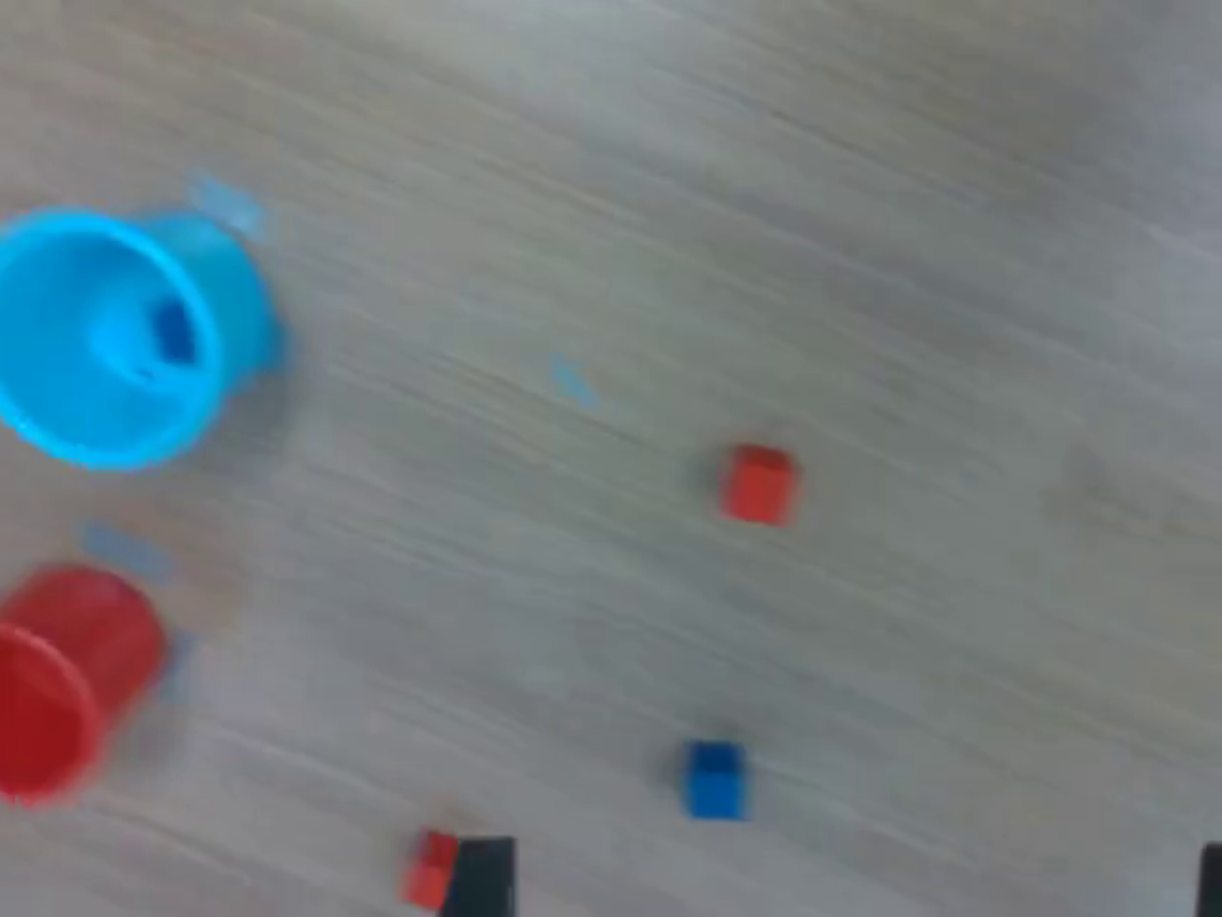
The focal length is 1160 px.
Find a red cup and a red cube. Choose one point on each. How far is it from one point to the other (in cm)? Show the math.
Red cup: at (83, 635), depth ≈ 50.8 cm
Red cube: at (760, 482), depth ≈ 47.6 cm
Offset across the image ≈ 29.6 cm
Depth offset = 50.8 - 47.6 = 3.2 cm
Straight-line distance = √(offset across the image² + depth offset²) = √(29.6² + 3.2²) = 29.8 cm
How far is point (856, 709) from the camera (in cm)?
53.9
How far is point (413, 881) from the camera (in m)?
0.571
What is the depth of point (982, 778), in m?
0.544
